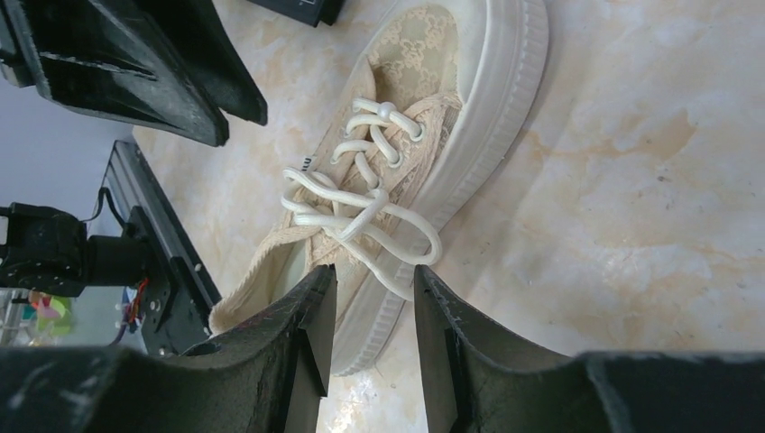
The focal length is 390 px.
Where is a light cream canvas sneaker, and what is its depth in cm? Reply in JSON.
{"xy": [437, 99], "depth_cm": 17.5}
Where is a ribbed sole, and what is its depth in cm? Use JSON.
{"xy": [521, 86], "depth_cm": 18.0}
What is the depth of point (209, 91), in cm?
19.1
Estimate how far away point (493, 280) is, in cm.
20.0
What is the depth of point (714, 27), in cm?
15.1
